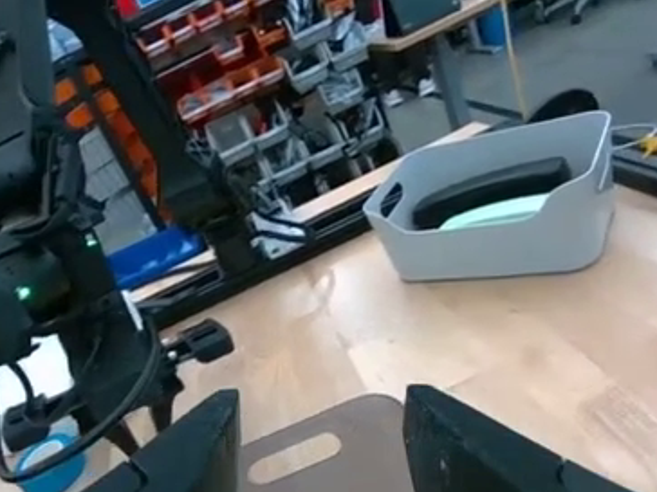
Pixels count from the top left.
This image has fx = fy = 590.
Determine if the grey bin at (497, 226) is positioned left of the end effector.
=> no
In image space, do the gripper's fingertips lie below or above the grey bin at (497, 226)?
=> In the photo, the gripper's fingertips are below the grey bin at (497, 226).
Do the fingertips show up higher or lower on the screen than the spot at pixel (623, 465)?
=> The fingertips are higher in the photo.
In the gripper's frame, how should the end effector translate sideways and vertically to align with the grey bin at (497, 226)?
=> Move the gripper 7.0 inches to the right and 1.8 inches down.
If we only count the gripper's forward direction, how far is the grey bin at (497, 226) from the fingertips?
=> Looks like 14.6 inches.
